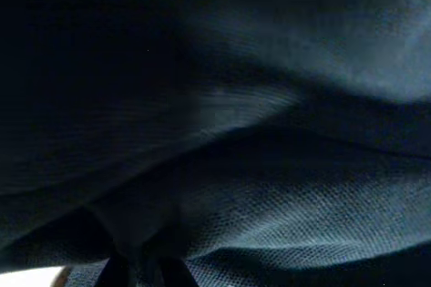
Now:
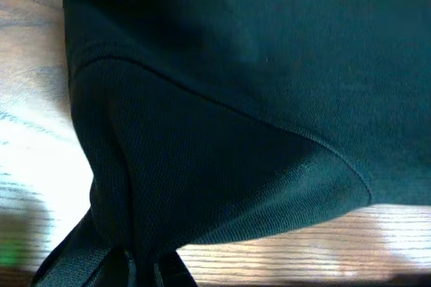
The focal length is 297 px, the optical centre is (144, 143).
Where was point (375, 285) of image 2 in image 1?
out of view
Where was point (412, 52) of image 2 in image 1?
out of view
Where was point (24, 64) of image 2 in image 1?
out of view
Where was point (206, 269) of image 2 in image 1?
out of view
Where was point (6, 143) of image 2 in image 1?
out of view
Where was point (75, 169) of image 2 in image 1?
out of view
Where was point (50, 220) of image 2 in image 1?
out of view
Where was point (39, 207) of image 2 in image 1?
out of view
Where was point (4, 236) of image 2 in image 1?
out of view
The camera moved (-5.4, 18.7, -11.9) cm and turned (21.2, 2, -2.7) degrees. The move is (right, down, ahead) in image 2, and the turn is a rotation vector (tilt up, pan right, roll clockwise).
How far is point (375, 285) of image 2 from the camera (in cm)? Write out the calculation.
Match in image 1: out of view, so can't triangulate
Depth by eye ≈ 31.8 cm
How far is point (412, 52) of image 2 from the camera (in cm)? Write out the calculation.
Match in image 1: out of view, so can't triangulate
Depth by eye ≈ 20.8 cm
